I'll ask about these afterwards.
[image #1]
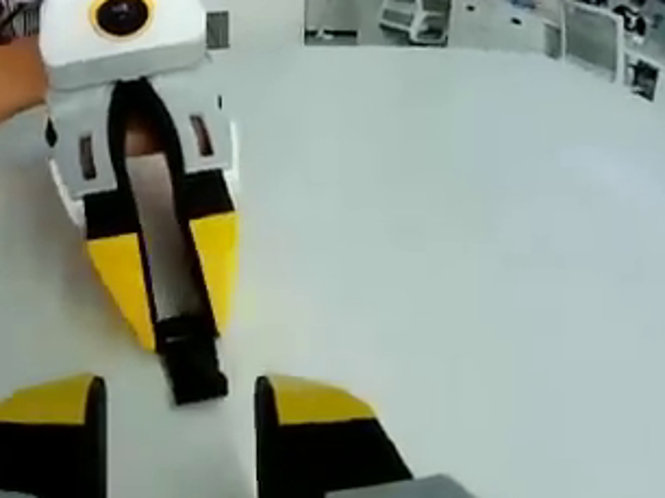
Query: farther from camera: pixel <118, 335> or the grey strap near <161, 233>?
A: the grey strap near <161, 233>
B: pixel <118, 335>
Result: A: the grey strap near <161, 233>
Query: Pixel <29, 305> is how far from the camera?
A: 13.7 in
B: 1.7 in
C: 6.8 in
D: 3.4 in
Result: C: 6.8 in
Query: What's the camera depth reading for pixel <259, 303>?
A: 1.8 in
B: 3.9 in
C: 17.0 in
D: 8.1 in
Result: D: 8.1 in
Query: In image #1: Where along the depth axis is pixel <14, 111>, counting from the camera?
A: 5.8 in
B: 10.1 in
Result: B: 10.1 in
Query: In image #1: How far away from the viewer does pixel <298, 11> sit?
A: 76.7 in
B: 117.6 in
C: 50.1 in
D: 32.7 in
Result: A: 76.7 in
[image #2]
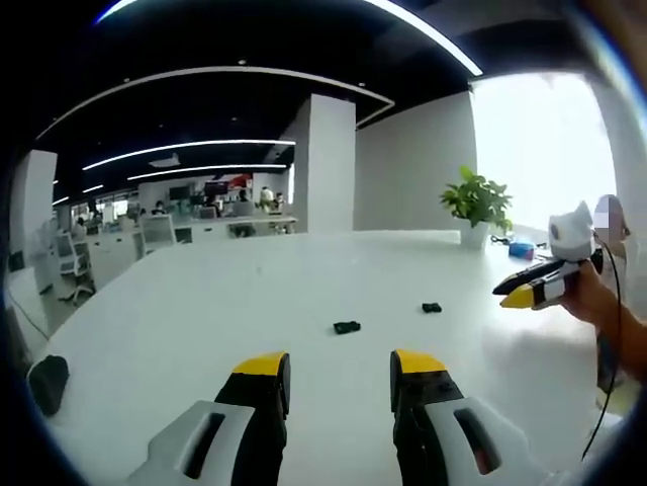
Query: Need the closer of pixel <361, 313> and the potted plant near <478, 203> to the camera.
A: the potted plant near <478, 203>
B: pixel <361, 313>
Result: B: pixel <361, 313>
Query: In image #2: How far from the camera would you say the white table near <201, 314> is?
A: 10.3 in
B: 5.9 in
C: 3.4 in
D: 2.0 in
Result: A: 10.3 in
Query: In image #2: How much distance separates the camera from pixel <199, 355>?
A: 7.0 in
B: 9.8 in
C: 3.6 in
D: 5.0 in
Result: A: 7.0 in
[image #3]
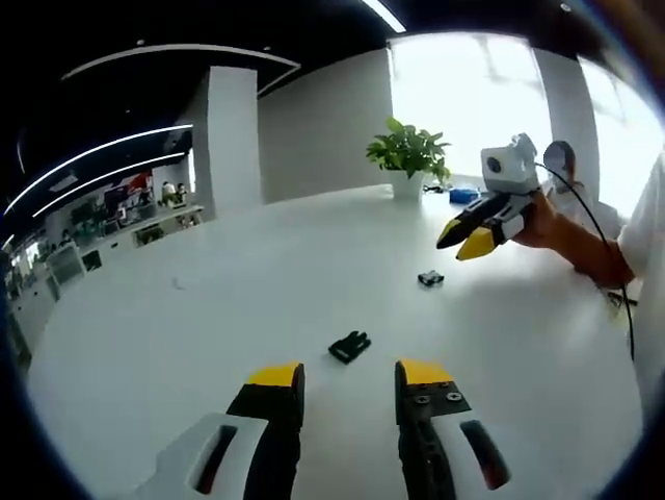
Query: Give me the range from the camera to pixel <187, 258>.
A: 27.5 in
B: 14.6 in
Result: B: 14.6 in
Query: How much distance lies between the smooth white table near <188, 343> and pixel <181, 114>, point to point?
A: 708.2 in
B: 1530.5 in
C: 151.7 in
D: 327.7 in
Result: C: 151.7 in
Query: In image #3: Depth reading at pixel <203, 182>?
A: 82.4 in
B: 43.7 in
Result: A: 82.4 in
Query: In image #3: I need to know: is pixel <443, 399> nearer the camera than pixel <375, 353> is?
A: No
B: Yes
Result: B: Yes
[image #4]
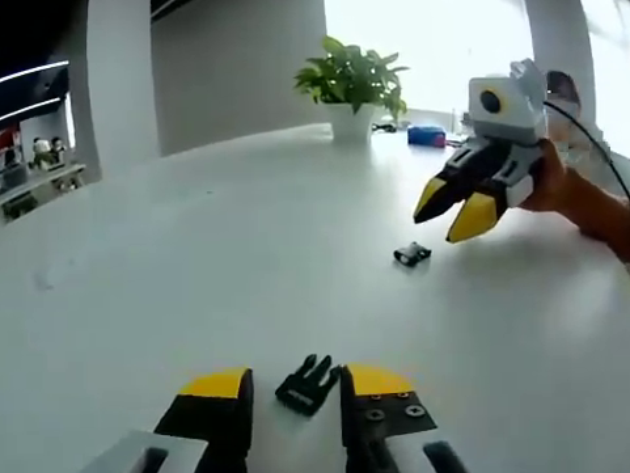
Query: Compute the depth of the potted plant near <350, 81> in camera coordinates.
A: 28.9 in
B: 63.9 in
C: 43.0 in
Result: A: 28.9 in
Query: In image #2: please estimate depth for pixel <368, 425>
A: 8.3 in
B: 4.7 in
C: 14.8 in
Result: B: 4.7 in
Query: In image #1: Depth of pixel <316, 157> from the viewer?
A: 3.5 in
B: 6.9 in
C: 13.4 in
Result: C: 13.4 in
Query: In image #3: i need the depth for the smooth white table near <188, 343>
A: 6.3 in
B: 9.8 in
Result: A: 6.3 in
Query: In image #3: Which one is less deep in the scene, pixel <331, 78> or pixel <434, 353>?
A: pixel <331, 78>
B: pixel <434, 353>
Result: B: pixel <434, 353>
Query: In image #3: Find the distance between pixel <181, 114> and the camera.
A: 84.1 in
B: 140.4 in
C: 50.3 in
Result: A: 84.1 in
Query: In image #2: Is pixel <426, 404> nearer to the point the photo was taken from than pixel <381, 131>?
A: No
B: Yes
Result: B: Yes
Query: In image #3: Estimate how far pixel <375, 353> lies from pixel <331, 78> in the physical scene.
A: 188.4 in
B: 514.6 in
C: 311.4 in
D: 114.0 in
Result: D: 114.0 in
